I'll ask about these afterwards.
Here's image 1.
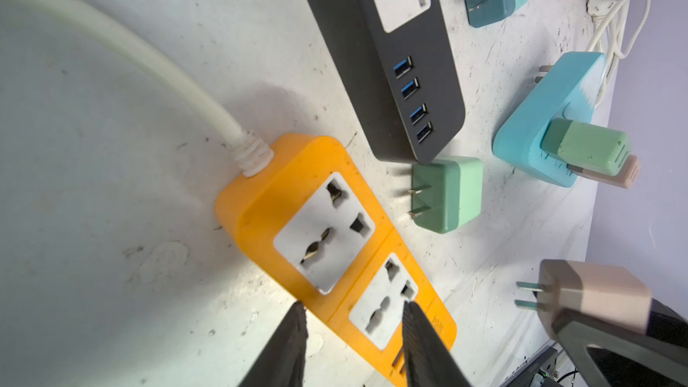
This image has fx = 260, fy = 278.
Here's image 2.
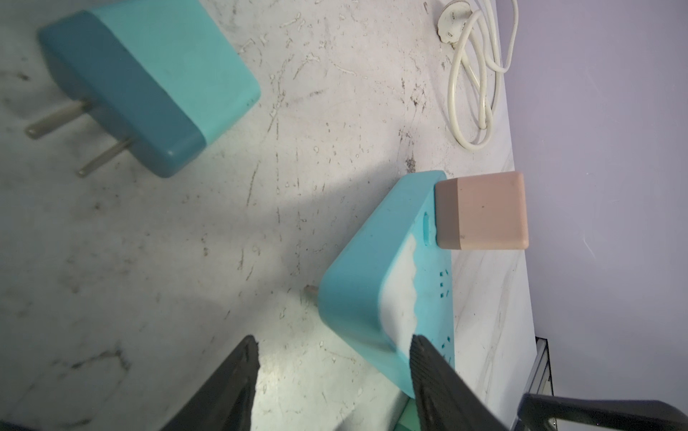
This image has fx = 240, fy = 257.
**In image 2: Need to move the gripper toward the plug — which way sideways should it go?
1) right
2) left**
2)

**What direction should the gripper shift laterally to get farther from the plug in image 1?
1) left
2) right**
1)

